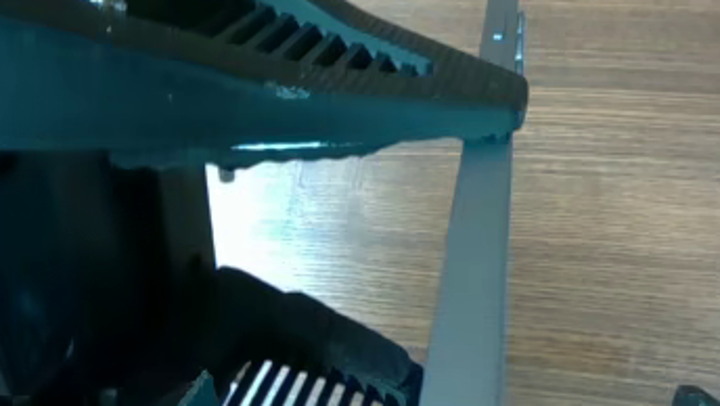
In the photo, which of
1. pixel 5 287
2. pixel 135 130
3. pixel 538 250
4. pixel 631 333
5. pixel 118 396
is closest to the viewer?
pixel 135 130

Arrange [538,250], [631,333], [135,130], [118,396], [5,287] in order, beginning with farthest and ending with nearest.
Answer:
1. [538,250]
2. [631,333]
3. [118,396]
4. [5,287]
5. [135,130]

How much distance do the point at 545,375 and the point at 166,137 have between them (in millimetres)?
285

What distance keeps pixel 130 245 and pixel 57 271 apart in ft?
0.095

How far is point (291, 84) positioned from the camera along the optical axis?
0.326 ft

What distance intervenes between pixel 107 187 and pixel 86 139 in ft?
0.162

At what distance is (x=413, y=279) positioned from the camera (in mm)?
370

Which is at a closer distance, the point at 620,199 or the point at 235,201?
the point at 620,199

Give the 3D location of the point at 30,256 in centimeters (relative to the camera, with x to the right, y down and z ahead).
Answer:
(-5.5, 0.9, 12.2)

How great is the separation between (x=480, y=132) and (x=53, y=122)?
0.201 feet

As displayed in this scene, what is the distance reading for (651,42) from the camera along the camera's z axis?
0.376m

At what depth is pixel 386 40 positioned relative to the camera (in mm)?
117

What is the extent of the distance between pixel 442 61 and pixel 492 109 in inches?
0.59

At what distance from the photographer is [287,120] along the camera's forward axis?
100mm

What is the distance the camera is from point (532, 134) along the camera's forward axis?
0.378m

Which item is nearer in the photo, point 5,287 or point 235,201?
point 5,287

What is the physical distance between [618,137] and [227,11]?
0.949 ft

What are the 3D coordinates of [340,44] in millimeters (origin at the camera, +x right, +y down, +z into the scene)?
(-3, -28, 121)

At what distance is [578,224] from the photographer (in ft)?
1.169

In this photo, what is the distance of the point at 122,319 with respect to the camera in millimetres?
162

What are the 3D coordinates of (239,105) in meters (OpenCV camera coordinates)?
(-0.017, -0.014, 0.098)

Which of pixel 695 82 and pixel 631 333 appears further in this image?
pixel 695 82

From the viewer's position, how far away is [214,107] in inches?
3.84
